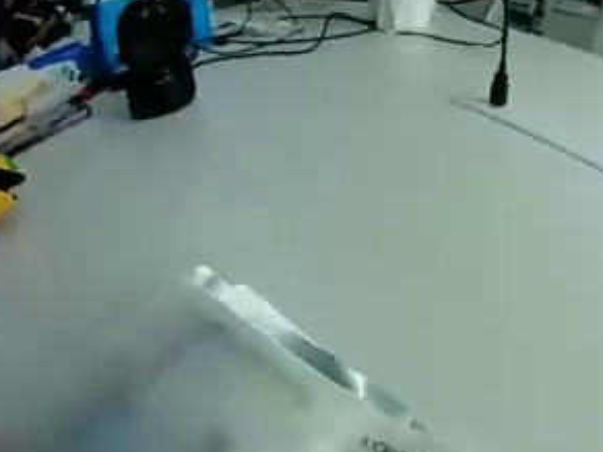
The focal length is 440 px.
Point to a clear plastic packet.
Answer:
[184, 450]

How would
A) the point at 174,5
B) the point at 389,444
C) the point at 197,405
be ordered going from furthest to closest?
1. the point at 174,5
2. the point at 197,405
3. the point at 389,444

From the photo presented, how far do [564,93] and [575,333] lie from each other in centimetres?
42.0

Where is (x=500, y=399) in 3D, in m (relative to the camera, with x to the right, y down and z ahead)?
(0.070, 0.062, 0.136)

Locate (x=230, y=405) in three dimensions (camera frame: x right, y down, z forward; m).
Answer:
(-0.026, 0.058, 0.138)

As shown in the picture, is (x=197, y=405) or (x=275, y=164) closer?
(x=197, y=405)

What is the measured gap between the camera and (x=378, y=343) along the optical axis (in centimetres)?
16.6

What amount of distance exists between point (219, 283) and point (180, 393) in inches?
2.51

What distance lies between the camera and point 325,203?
260mm

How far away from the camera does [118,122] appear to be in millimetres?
476

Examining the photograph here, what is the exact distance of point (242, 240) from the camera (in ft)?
0.784

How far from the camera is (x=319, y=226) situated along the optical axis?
24.1cm

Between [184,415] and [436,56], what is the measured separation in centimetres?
60.1

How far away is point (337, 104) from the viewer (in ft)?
1.367

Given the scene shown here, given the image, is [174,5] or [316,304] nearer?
[316,304]

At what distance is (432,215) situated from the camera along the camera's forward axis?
0.239 metres

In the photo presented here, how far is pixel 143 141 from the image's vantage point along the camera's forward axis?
40.5 centimetres

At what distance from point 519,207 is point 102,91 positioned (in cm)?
64.5
